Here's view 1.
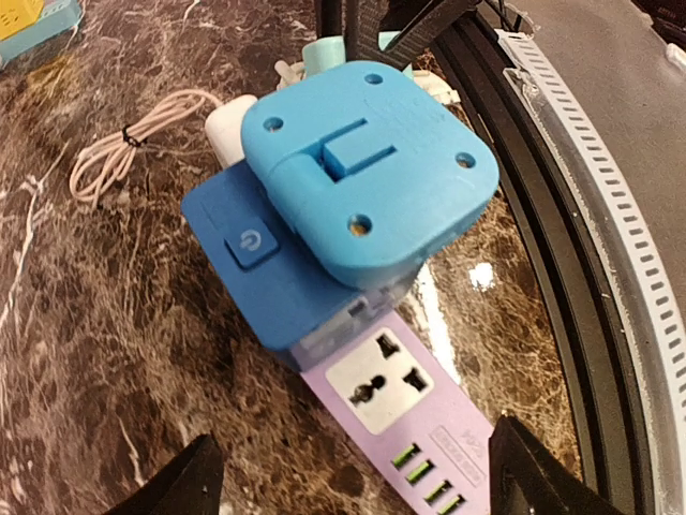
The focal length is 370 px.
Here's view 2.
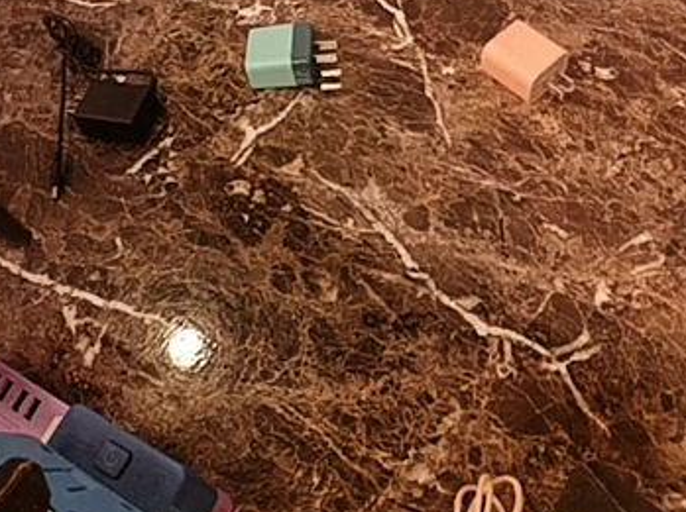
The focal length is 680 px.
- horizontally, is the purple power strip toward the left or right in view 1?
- right
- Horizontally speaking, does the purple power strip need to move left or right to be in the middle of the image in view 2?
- right
